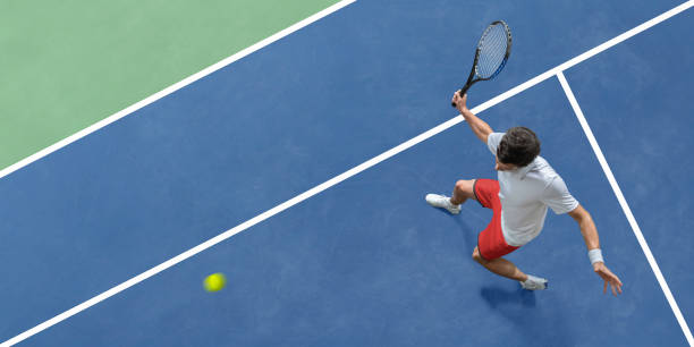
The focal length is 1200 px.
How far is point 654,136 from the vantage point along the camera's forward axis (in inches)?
436

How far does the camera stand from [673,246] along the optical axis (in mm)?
10609

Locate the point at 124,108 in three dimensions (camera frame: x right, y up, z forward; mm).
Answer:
(-2137, 625, 11500)

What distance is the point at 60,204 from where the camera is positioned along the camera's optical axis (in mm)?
11094

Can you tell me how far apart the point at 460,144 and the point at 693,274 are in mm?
2366

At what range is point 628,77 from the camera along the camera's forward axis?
37.2 ft

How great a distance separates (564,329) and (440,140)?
6.82 ft

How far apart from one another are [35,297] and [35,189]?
1046 mm

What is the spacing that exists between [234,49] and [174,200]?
1701mm

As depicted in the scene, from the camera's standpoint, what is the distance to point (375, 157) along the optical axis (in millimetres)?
11094

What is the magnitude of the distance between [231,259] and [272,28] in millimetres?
2475

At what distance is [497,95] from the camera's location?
1129 centimetres

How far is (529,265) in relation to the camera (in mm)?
10586

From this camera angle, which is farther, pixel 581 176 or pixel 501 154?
pixel 581 176

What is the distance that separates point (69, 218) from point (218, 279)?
5.14 ft

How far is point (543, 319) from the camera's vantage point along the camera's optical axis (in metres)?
10.5

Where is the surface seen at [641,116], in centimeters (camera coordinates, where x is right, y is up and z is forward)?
(274, 53, 1116)

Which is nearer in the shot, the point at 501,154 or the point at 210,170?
the point at 501,154

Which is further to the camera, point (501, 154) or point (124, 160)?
point (124, 160)

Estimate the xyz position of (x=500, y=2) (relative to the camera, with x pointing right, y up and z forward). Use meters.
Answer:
(1.51, 1.68, 11.78)

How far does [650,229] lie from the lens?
420 inches
